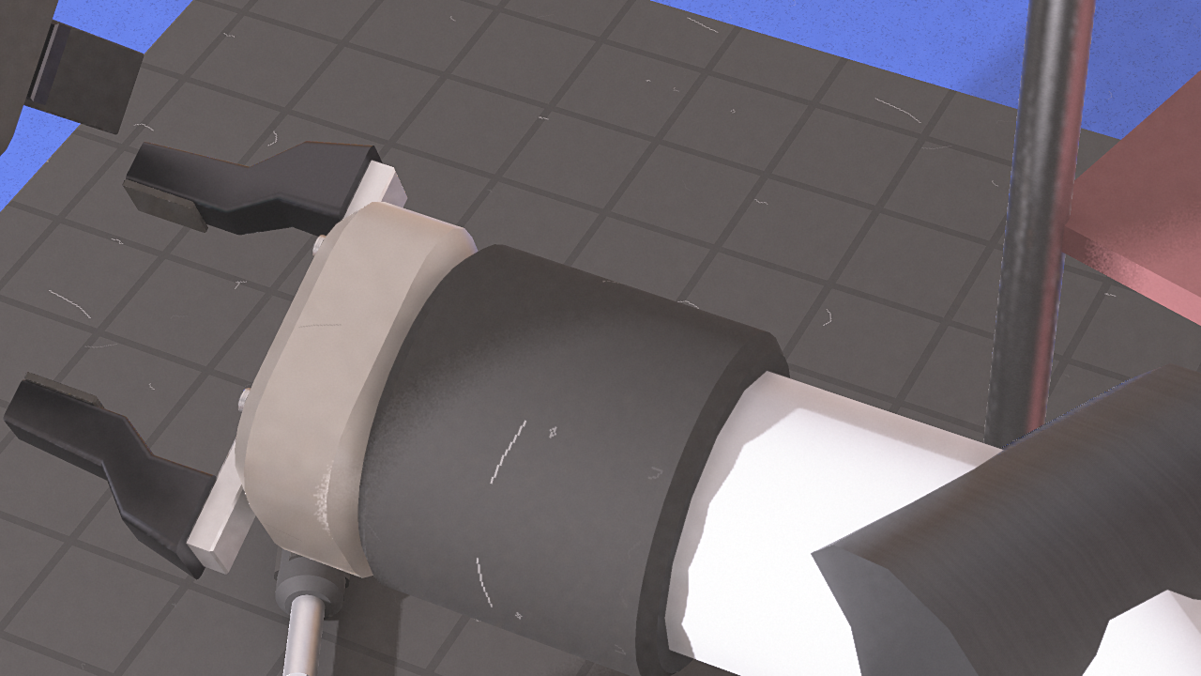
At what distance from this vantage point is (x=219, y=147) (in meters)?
1.11

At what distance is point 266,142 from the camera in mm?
1117

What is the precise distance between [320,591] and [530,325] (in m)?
0.33

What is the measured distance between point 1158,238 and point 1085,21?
5.7 centimetres

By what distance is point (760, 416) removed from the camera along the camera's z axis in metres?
0.63

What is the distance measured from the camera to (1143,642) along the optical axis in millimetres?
590

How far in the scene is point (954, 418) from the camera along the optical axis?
102.5 centimetres

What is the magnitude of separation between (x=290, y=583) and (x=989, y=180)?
28.3cm

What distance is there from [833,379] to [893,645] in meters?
0.43

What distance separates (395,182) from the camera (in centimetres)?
68.8

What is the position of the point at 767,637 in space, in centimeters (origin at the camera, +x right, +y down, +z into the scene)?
(3.0, 5.5, 62.7)

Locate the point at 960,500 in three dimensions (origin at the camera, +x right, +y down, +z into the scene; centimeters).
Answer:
(6.4, 2.9, 61.3)

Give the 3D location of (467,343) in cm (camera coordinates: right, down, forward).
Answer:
(-2.5, 0.1, 63.7)

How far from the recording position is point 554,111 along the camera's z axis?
1128 millimetres

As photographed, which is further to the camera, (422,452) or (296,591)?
(296,591)

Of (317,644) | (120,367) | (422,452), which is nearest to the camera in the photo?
(422,452)

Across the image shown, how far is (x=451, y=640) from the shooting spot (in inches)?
37.89

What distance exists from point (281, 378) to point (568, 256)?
1.427ft

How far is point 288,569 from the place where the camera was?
0.96m

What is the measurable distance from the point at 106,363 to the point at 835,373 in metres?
0.22

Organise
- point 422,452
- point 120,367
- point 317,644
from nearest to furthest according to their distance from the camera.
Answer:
point 422,452 < point 317,644 < point 120,367

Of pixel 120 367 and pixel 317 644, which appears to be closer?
pixel 317 644
